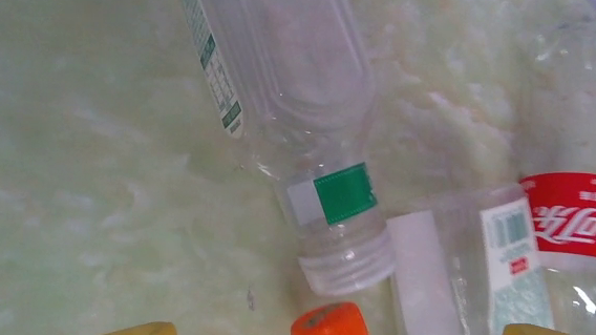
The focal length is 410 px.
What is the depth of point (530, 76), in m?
0.296
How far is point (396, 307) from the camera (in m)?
0.220
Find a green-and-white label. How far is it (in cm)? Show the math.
Position in the image: (335, 197)
Edges: (294, 210), (371, 186)
Apparent span = √((371 - 294)² + (210 - 186)²) = 81 px
Real span ≈ 3.3 cm
Depth = focal length · real span / apparent span = 410 · 3.3 / 81 = 16.7 cm
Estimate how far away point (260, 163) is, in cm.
16.9
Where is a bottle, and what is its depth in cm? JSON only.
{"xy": [272, 24], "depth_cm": 15.0}
